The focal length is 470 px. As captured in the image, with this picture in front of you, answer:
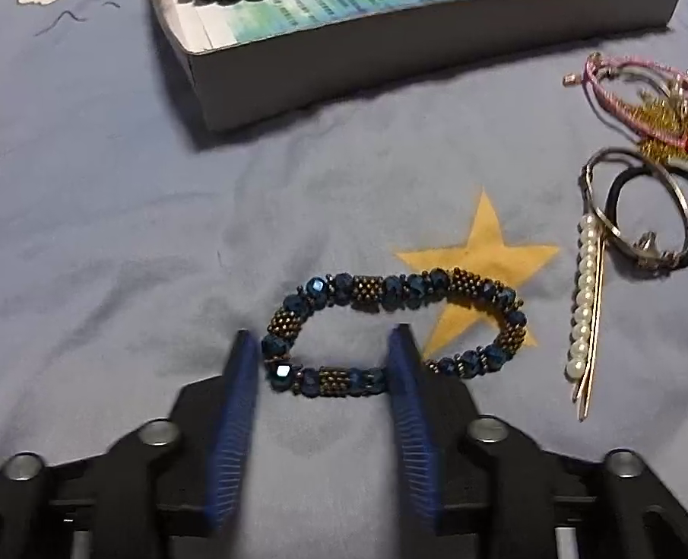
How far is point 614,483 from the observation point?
0.216ft

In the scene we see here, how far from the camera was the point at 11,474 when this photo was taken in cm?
6.0

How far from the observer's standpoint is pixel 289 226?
0.139 metres

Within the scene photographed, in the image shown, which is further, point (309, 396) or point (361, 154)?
point (361, 154)

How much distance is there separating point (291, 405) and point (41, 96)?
0.627 feet

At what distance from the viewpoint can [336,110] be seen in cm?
16.5

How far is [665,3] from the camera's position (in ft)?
0.640

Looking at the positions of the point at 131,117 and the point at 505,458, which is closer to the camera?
the point at 505,458

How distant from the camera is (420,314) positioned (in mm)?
128

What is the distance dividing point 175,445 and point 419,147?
0.401ft

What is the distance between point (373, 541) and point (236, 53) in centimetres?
14.8

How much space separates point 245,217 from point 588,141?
13.2cm

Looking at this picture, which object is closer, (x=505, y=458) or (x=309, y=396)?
(x=505, y=458)

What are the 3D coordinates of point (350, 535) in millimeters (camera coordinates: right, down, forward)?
(2, 60, 99)

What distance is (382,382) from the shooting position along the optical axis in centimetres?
11.6

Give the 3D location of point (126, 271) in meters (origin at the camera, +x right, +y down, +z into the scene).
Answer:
(-0.064, -0.001, 0.128)

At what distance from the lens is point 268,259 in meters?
0.133
